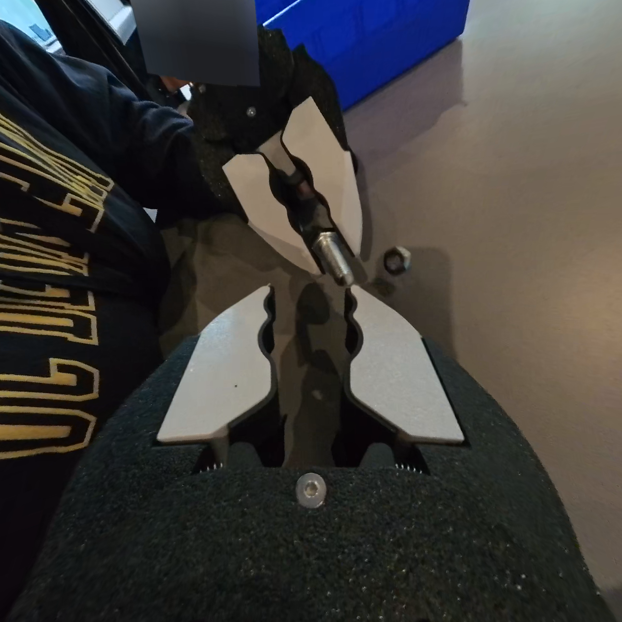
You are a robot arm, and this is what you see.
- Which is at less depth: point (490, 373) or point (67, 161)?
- point (490, 373)
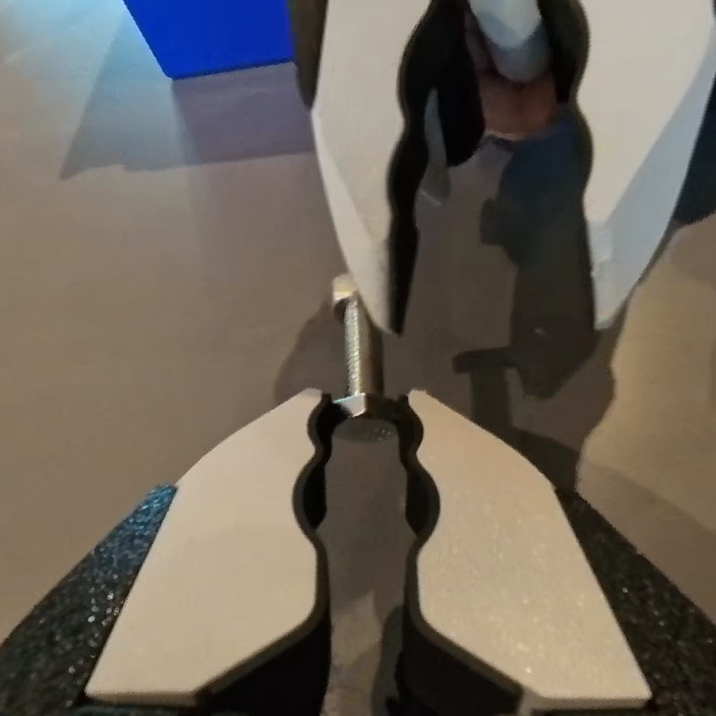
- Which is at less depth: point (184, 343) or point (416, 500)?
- point (416, 500)
